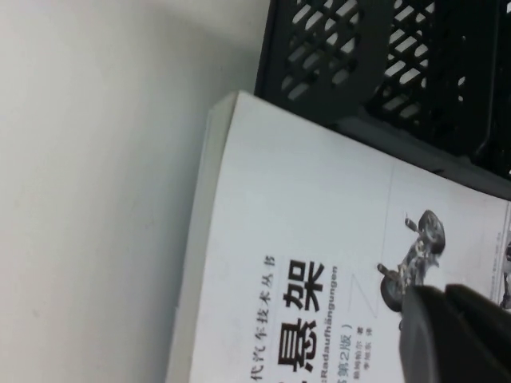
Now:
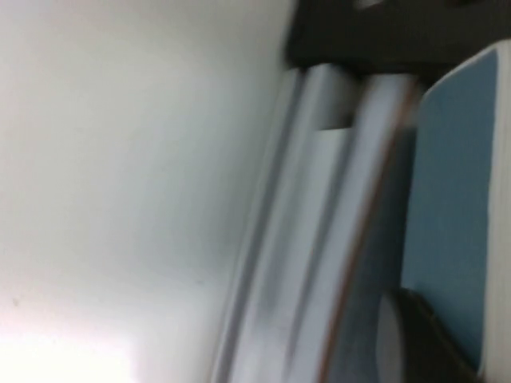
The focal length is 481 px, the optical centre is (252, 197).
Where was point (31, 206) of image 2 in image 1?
[52, 257]
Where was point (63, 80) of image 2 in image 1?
[77, 171]
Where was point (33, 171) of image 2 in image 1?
[53, 232]
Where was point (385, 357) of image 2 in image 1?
on the gripper
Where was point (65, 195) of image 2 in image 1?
[77, 251]
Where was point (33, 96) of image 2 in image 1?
[55, 181]
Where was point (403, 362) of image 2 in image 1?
on the gripper
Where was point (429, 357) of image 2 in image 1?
on the gripper
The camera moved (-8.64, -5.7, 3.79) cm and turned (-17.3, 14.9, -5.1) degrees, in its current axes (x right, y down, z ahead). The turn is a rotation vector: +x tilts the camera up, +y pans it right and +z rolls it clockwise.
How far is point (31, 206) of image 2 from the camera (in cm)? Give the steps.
Match in image 1: (52, 257)
Lens distortion: small
Corrected for the turn = (52, 257) rotated by (17.3, -14.9, 5.1) degrees = (-121, 80)
Shift in x = -121 − 31 = -152 px
Pixels from centre = -121 − 252 = -373 px
Depth = (focal length × move right − pixels from centre × move ahead) / shift = (481 × (-8.64) − (-373) × 3.79) / (-152) = (-4155.84 − (-1413.67)) / (-152) = -2742.17 / (-152) = 18.0 cm
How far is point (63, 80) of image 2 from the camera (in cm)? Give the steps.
Match in image 1: (77, 171)
Lens distortion: small
Corrected for the turn = (77, 171) rotated by (17.3, -14.9, 5.1) degrees = (-94, -25)
Shift in x = -94 − 63 = -157 px
Pixels from centre = -94 − 252 = -346 px
Depth = (focal length × move right − pixels from centre × move ahead) / shift = (481 × (-8.64) − (-346) × 3.79) / (-157) = (-4155.84 − (-1311.34)) / (-157) = -2844.5 / (-157) = 18.1 cm
